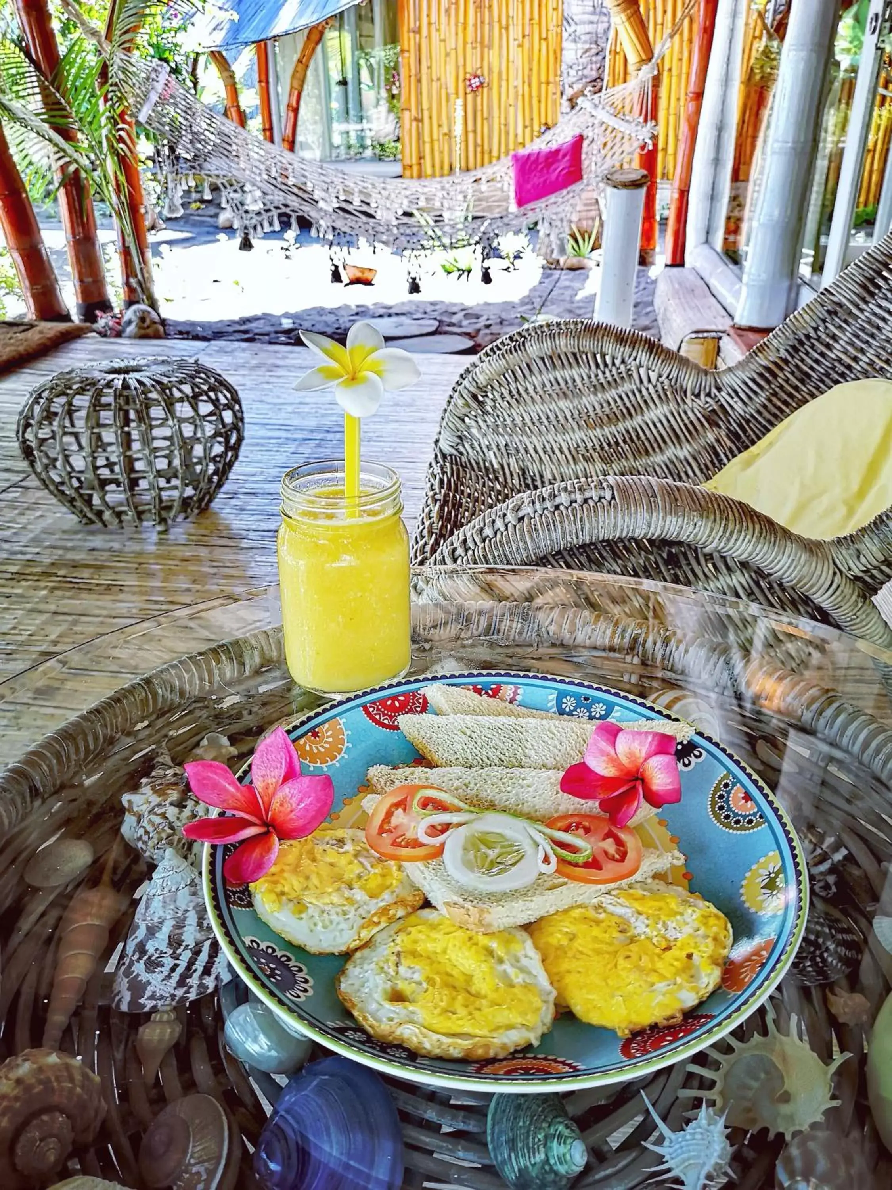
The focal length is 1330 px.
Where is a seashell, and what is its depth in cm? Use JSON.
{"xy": [81, 952], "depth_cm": 64.6}
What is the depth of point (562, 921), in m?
0.615
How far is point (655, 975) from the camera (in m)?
0.588
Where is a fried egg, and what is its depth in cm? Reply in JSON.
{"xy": [448, 988], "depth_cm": 58.4}
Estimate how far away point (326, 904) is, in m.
0.623
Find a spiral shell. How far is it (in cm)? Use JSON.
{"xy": [771, 1082], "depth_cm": 58.0}
